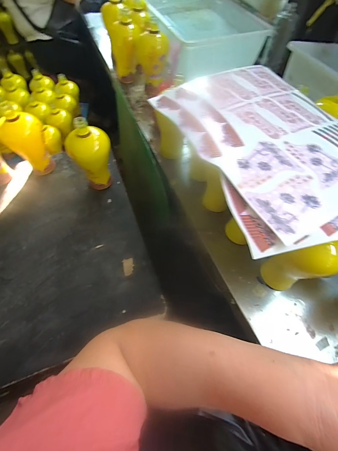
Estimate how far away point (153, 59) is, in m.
0.740
